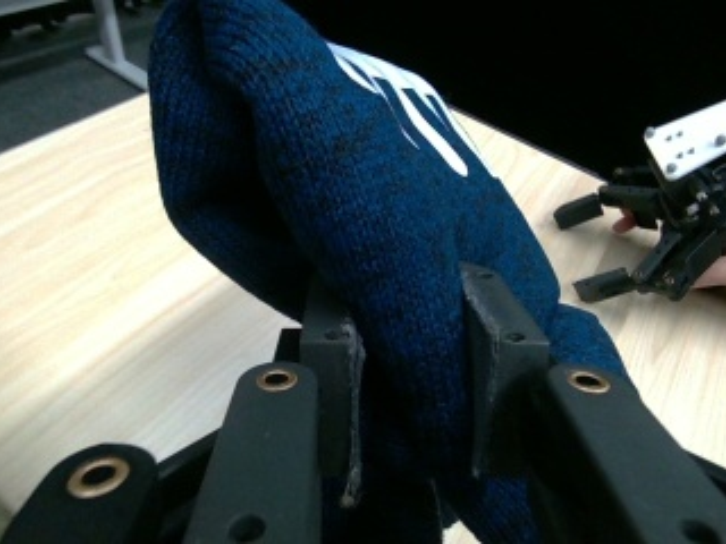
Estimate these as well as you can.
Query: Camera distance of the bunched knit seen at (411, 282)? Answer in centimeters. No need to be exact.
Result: approximately 8 centimeters
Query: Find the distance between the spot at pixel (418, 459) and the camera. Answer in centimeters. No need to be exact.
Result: approximately 9 centimeters
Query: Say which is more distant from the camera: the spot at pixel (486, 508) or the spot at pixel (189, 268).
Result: the spot at pixel (189, 268)
